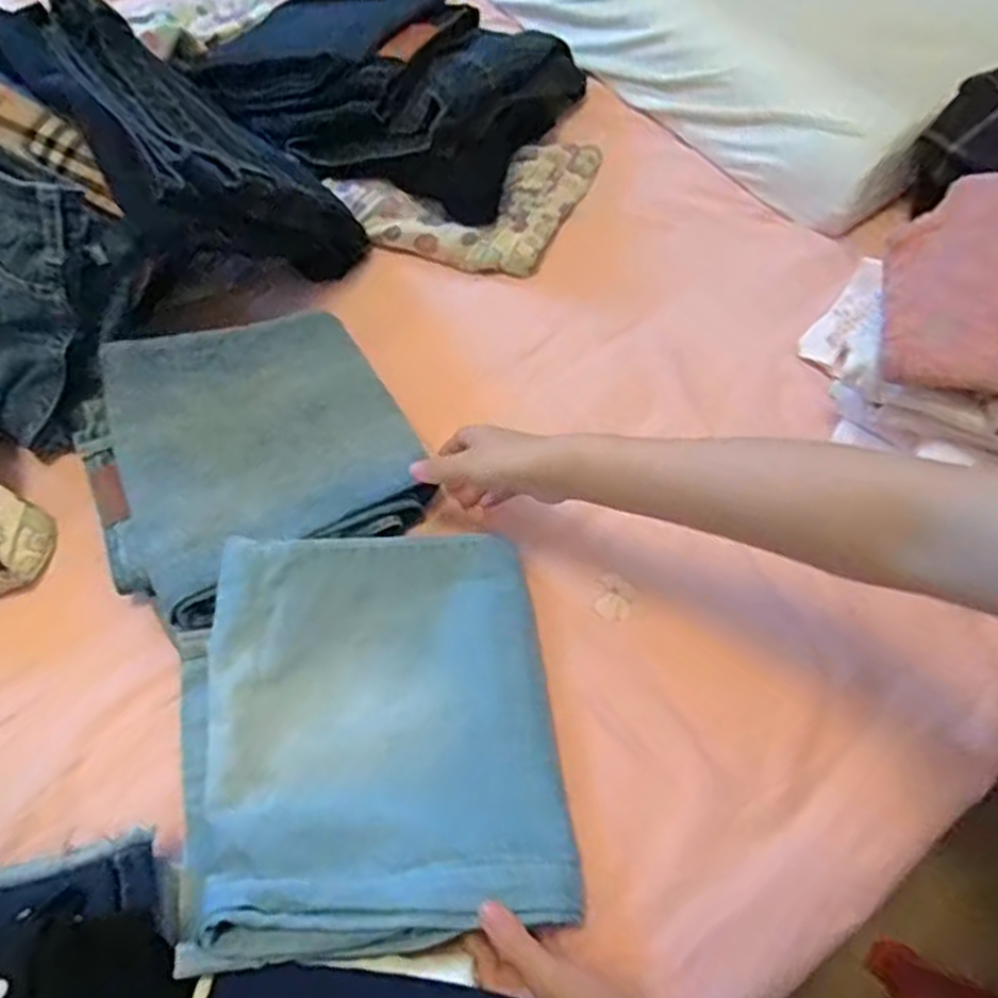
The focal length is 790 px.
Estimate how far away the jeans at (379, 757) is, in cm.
52.8
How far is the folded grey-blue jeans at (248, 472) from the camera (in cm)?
63.1
